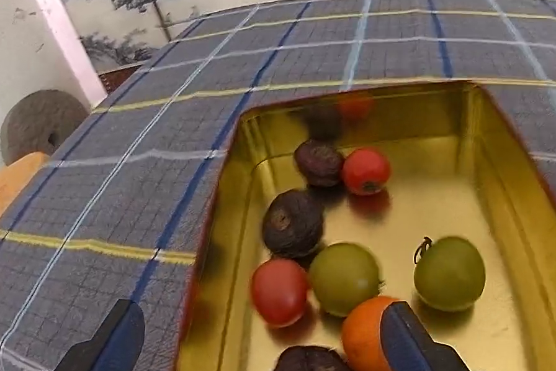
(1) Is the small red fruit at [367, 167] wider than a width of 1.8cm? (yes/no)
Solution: Yes.
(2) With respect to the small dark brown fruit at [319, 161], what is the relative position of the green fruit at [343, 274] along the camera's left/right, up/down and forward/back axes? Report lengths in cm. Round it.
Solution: Right by 0cm, down by 6cm, back by 7cm.
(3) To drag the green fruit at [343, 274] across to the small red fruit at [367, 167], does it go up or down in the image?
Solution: Up.
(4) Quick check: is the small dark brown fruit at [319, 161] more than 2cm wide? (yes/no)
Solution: Yes.
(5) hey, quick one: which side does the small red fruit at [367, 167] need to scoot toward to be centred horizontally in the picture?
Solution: Left.
